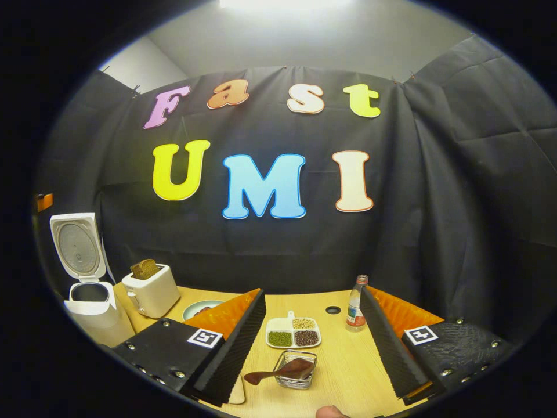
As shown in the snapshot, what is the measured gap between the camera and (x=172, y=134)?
779 millimetres

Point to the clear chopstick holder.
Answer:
(296,377)

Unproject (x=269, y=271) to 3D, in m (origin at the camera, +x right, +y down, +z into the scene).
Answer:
(-0.045, 0.301, 0.754)

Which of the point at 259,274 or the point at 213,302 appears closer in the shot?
the point at 213,302

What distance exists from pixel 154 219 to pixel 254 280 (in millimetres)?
595

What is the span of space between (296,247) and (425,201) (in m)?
0.599

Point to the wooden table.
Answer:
[344,366]

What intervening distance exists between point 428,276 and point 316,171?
0.693 m

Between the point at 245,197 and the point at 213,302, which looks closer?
the point at 213,302

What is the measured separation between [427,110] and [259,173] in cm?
94.3

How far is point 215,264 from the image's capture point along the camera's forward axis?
77.8 centimetres

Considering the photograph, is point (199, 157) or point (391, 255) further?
point (199, 157)

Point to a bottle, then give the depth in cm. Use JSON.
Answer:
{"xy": [354, 306], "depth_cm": 37.9}

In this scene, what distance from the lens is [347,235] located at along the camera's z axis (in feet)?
2.381

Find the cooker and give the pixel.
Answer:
[92,305]

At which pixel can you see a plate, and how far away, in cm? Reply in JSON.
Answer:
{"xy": [198, 306], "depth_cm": 54.8}

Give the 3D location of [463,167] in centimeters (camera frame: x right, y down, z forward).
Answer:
(69.7, -19.4, 43.3)

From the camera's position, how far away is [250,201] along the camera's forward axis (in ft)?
2.501

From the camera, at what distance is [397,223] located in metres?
0.669

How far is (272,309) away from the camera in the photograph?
0.570 m

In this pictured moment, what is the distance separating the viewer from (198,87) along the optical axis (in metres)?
0.781

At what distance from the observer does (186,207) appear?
2.566 ft

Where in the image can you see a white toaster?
(152, 291)
